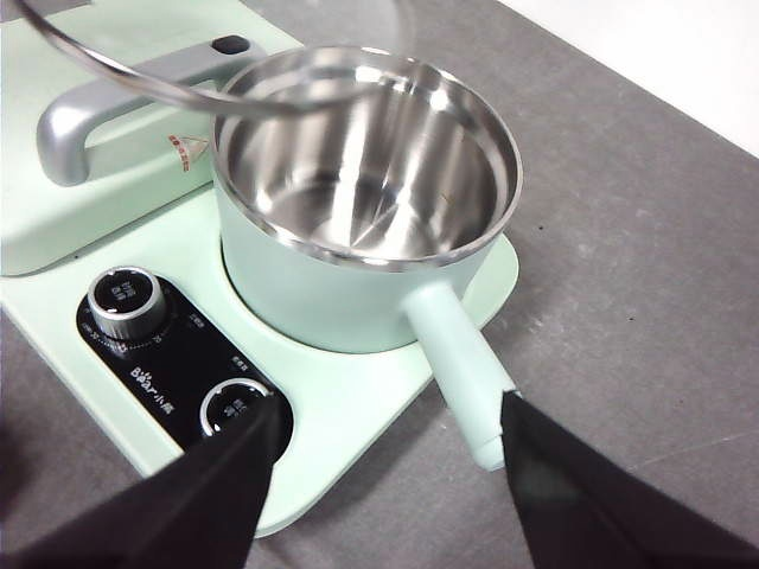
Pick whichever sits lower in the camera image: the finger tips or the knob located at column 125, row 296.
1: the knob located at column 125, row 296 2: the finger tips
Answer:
2
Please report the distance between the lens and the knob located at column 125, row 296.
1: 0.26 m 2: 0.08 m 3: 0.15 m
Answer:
1
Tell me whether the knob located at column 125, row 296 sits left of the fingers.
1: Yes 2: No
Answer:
1
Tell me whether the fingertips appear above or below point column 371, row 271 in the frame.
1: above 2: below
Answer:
2
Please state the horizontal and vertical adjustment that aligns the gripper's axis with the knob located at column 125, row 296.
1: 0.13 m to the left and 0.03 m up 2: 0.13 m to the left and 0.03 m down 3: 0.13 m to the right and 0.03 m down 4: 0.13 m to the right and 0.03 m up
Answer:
2
